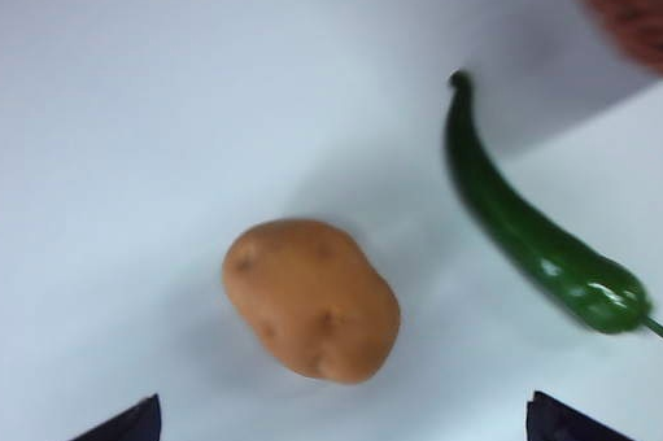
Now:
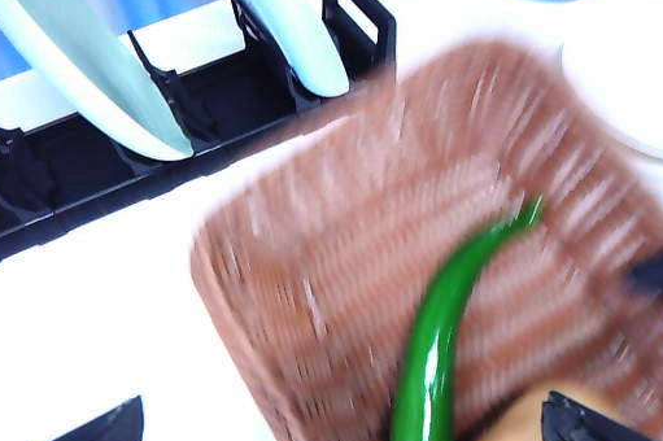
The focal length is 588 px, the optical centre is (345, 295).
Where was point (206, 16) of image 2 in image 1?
out of view
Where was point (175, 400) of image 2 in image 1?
out of view
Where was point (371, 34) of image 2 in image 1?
out of view
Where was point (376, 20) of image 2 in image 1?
out of view
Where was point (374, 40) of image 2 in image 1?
out of view
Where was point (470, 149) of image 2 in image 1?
out of view
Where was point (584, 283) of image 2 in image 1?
out of view
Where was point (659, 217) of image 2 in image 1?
out of view
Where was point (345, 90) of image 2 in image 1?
out of view
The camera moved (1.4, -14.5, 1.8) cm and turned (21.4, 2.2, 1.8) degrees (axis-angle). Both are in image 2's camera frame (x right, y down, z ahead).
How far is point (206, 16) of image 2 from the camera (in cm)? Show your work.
In image 1: out of view, so can't triangulate
Depth by eye ≈ 62.0 cm
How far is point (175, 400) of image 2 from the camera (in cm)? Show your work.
In image 1: out of view, so can't triangulate
Depth by eye ≈ 40.1 cm
